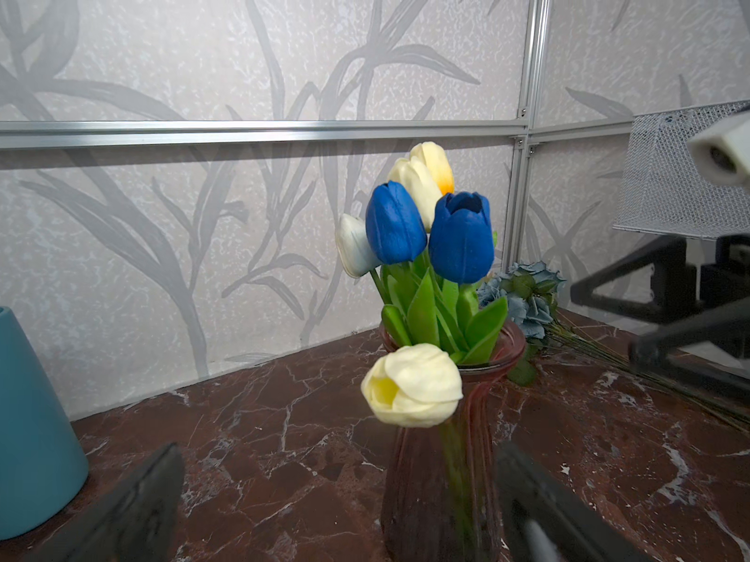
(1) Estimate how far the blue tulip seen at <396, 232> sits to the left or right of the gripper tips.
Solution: 3.2 cm right
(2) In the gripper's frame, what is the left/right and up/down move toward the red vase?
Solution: 7.9 cm right; 17.5 cm down
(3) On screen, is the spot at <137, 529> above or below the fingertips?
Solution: below
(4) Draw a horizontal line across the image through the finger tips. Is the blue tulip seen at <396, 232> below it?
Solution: no
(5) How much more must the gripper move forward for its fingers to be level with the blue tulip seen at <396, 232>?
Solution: approximately 9.7 cm
